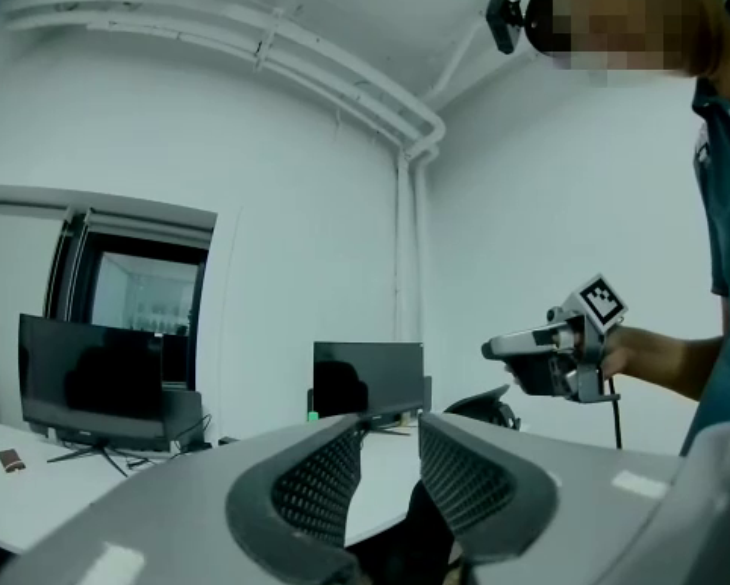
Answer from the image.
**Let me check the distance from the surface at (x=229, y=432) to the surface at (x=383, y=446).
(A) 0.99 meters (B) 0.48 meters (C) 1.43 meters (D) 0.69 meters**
(D) 0.69 meters

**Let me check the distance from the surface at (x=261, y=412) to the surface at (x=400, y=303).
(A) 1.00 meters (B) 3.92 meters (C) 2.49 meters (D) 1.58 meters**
(A) 1.00 meters

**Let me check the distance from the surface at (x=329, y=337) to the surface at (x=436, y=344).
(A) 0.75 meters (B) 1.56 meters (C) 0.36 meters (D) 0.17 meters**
(A) 0.75 meters

